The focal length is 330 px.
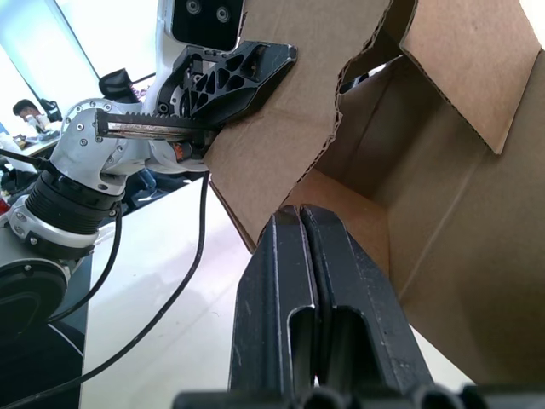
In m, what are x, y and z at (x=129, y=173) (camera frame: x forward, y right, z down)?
(0.257, -0.110, -0.021)

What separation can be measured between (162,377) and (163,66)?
0.794ft

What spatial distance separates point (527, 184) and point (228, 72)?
0.371 ft

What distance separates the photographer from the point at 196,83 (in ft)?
0.544

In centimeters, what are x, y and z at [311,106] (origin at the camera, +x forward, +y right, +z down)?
(10.1, 1.2, -2.9)

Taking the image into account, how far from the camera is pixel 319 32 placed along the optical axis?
105mm

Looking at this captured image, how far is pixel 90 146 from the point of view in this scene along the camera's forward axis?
0.230 m

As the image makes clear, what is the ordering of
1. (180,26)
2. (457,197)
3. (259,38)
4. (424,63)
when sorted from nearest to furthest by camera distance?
(424,63)
(457,197)
(259,38)
(180,26)

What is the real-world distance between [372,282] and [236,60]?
0.109 metres

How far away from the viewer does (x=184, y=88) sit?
0.177m

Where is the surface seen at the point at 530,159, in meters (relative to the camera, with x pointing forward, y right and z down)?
(0.095, 0.074, -0.012)

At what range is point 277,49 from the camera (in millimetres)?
118

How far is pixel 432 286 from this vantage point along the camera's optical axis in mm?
107

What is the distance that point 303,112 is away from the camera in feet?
0.341

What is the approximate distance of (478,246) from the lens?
3.81 inches

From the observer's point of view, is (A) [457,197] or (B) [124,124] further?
(B) [124,124]

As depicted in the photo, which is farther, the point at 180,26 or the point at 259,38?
the point at 180,26

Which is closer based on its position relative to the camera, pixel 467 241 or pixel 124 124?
pixel 467 241

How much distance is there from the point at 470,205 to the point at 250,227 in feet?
0.222

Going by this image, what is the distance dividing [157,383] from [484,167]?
283 mm

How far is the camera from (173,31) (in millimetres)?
178

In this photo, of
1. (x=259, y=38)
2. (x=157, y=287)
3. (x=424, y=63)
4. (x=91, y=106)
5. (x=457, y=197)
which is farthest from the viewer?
(x=157, y=287)

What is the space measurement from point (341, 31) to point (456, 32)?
0.099 feet
